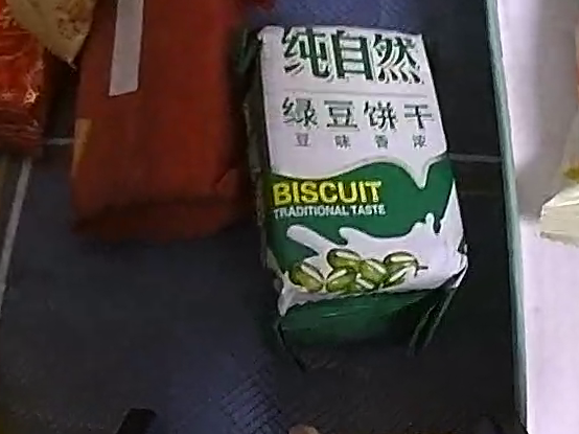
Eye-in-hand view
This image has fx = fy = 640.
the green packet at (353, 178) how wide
approx. 43 millimeters

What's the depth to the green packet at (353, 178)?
approx. 130 millimeters

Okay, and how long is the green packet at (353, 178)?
approx. 71 millimeters

